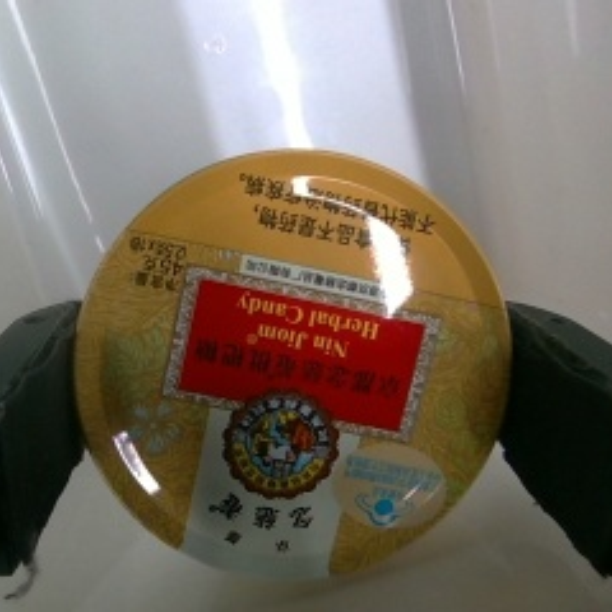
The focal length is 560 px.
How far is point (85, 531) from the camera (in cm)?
20.1
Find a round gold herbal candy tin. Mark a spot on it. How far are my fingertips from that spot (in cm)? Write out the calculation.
Where the fingertips would meet: at (285, 337), depth: about 11.2 cm
Round gold herbal candy tin: at (291, 327), depth: about 7.3 cm
Forward = object depth - fingertip depth = 7.3 - 11.2 = -3.9 cm
Right of the fingertips: about -0.2 cm
Down from the fingertips: about -0.4 cm
Total distance = sqrt(forward^2 + right^2 + down^2) = sqrt((-3.9)^2 + (-0.2)^2 + (-0.4)^2) = 3.9 cm
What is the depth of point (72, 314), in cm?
8.7
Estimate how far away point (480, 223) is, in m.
0.189
